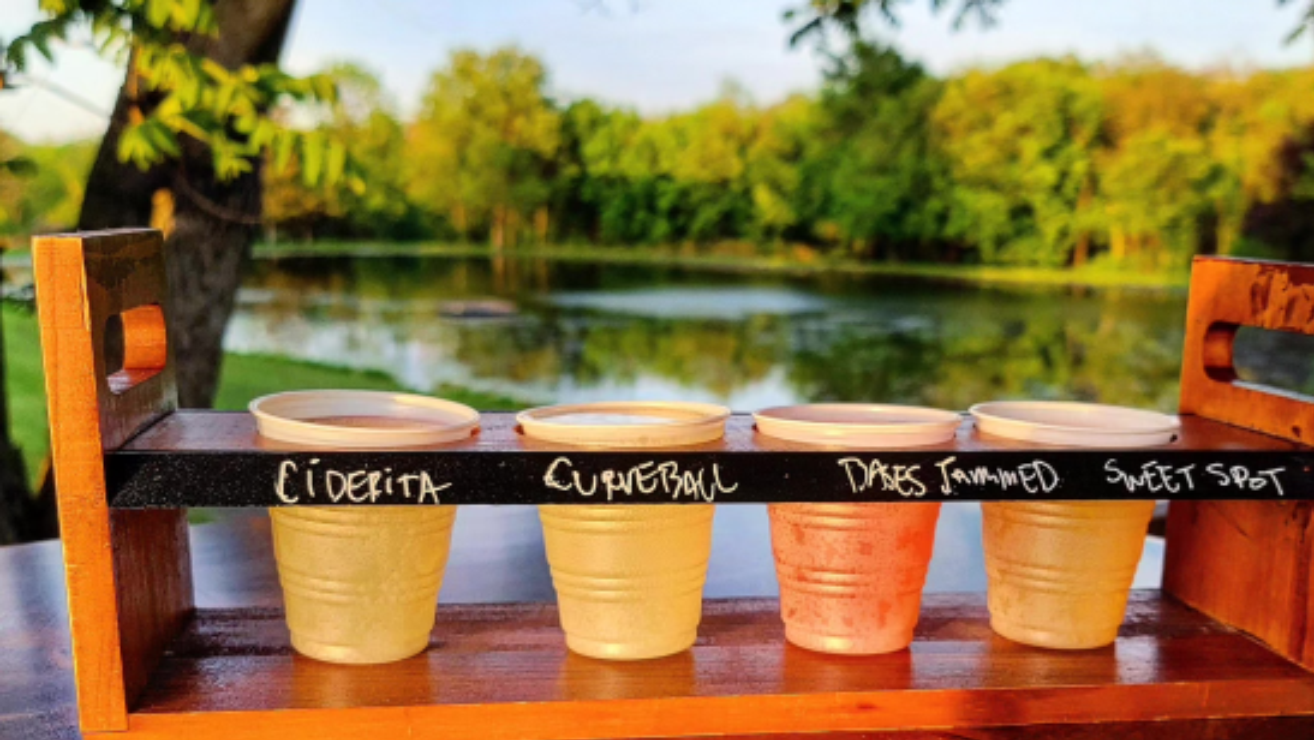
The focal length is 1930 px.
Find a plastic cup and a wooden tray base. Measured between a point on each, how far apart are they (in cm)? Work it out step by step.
Plastic cup: at (361, 546), depth ≈ 55.1 cm
Wooden tray base: at (690, 688), depth ≈ 55.8 cm
Difference in the image plane ≈ 10.2 cm
Depth difference = 55.8 − 55.1 = 0.7 cm
Straight-line distance = √(difference in the image plane² + depth difference²) = √(10.2² + 0.7²) = 10.2 cm
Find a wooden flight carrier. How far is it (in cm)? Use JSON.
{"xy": [736, 673], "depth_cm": 56.9}
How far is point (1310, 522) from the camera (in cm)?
59.5
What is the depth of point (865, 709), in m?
0.560
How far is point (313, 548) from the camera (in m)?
0.552
